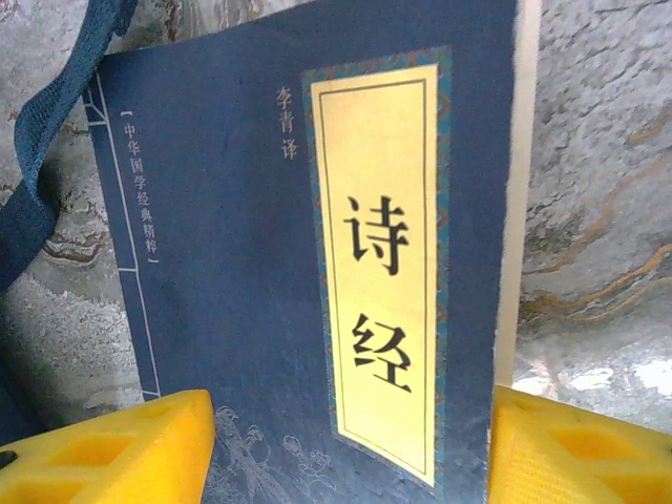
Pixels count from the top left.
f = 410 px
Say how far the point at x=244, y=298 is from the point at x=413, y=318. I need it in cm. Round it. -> Roughly 6 centimeters.
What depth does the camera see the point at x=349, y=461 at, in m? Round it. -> Roughly 0.12 meters.
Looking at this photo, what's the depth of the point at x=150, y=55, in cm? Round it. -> Roughly 12 centimeters.
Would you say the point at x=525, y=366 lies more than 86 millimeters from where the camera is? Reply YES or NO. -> YES.
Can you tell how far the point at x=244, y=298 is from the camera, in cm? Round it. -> Roughly 12 centimeters.
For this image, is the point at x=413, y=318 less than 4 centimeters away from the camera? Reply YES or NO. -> NO.
